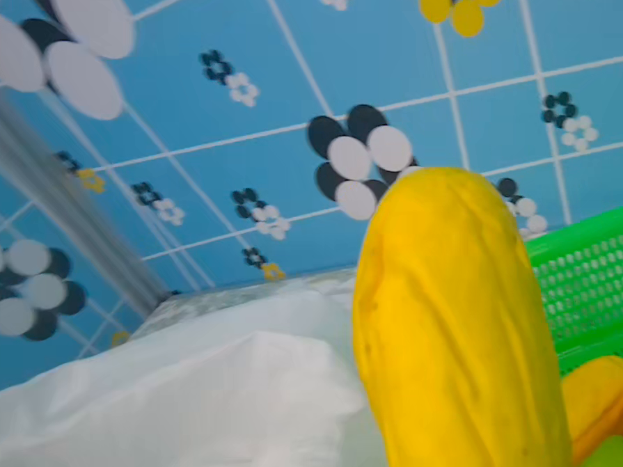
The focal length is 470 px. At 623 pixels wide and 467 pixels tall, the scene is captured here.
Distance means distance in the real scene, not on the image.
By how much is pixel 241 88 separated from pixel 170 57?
3.36 inches

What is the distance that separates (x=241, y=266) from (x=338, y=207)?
0.216 m

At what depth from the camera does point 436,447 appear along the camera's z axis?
0.220 ft

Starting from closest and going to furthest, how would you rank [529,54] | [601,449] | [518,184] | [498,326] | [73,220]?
1. [498,326]
2. [601,449]
3. [529,54]
4. [518,184]
5. [73,220]

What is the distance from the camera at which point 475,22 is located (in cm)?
45.3

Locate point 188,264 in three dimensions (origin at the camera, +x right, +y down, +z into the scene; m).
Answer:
(-0.176, 0.049, 0.855)

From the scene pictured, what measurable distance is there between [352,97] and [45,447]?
41.3 cm

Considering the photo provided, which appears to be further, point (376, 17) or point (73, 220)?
point (73, 220)

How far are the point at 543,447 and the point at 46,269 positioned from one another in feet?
2.817

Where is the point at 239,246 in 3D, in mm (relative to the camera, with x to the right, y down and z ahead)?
(-96, 19, 786)

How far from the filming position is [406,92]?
52.8cm

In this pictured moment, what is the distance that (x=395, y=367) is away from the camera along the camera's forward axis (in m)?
0.074

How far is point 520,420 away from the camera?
65mm

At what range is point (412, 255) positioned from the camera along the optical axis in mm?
78

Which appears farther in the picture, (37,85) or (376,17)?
(37,85)

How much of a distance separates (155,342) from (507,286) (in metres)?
0.279

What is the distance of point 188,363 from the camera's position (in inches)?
11.34

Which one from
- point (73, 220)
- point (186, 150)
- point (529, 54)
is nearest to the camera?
point (529, 54)

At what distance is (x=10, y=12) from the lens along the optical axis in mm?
716

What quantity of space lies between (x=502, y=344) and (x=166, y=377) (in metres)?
0.241

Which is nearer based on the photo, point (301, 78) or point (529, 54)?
point (529, 54)

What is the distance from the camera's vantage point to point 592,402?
25.3 cm

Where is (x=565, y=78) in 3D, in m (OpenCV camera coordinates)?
(0.254, -0.152, 0.433)
